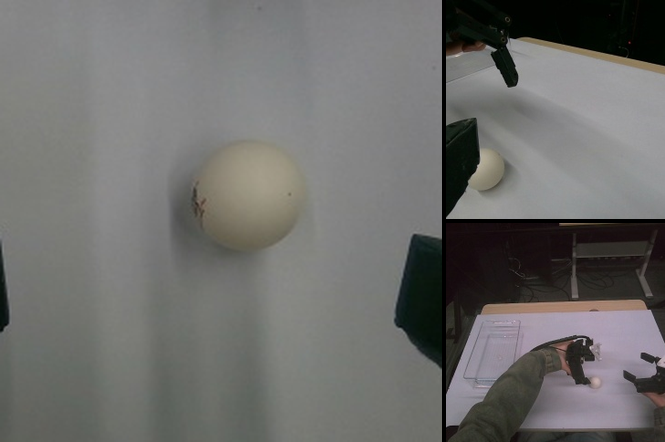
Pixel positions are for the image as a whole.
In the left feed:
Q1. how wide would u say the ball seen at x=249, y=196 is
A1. 1.5 inches

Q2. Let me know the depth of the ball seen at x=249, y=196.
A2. 5.2 inches

